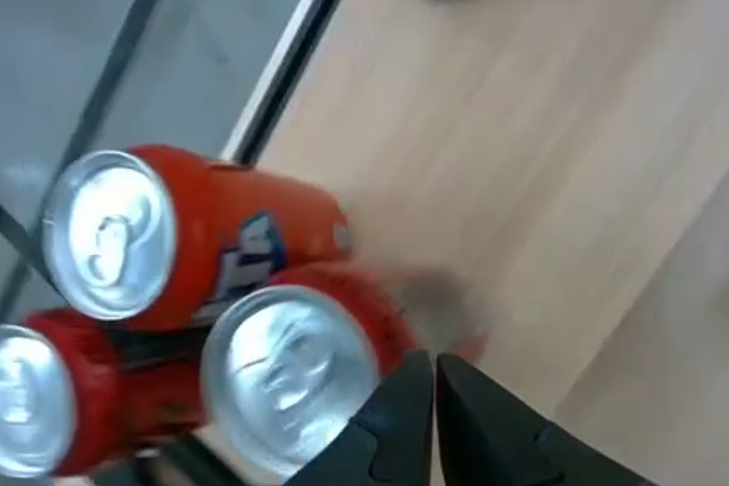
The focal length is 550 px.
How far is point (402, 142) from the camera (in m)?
0.264
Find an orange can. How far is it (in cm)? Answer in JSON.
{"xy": [172, 225], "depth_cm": 16.5}
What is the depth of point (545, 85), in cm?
23.9
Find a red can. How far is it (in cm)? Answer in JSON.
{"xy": [83, 394], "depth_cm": 18.4}
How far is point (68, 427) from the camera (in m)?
0.182
